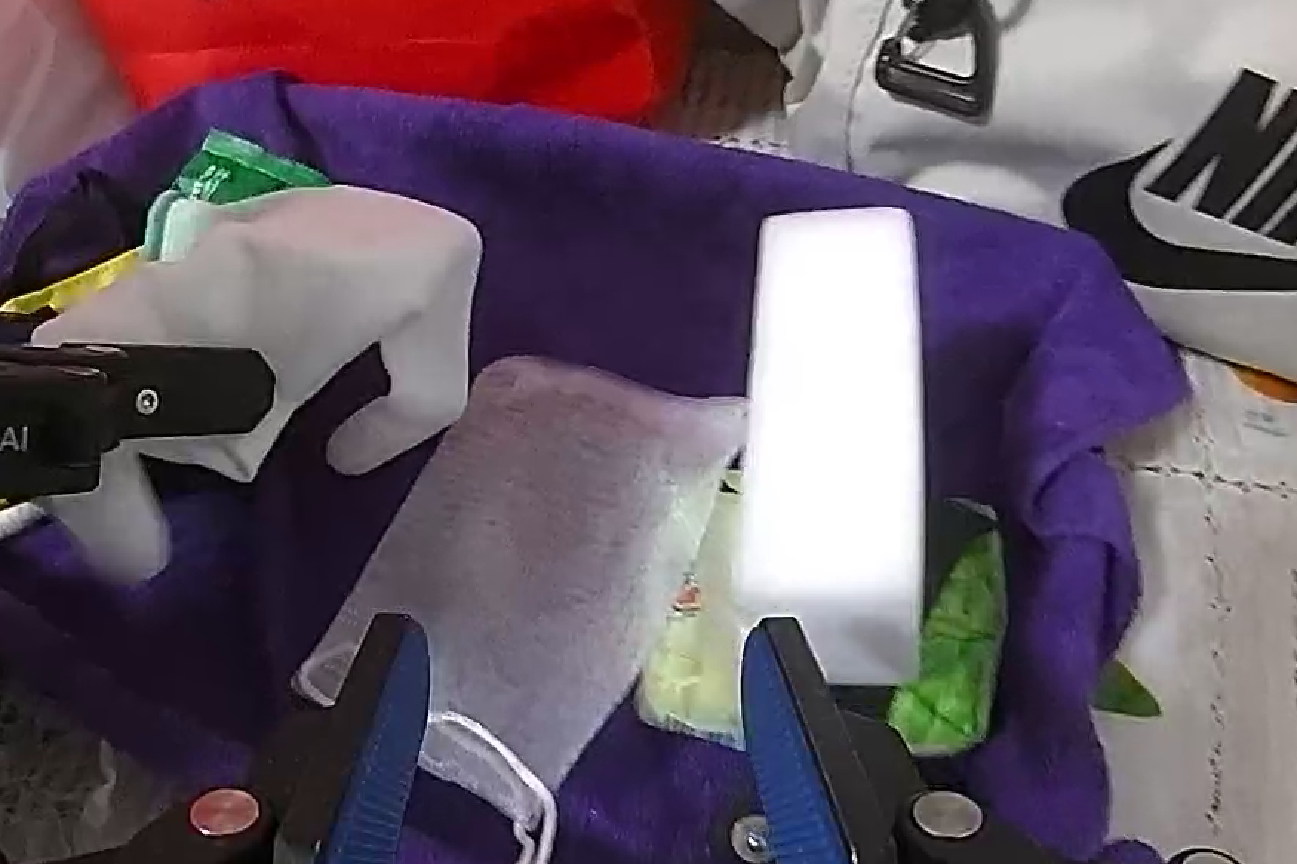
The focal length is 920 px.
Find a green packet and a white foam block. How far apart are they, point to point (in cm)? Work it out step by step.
Green packet: at (940, 713), depth ≈ 16.7 cm
White foam block: at (833, 473), depth ≈ 14.0 cm
Gap across the image ≈ 6.1 cm
Depth gap = 16.7 - 14.0 = 2.7 cm
Distance = √(gap across the image² + depth gap²) = √(6.1² + 2.7²) = 6.7 cm
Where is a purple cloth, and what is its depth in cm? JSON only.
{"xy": [620, 239], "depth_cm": 27.6}
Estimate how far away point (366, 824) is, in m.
0.083
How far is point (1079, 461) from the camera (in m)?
0.184
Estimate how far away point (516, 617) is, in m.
0.202
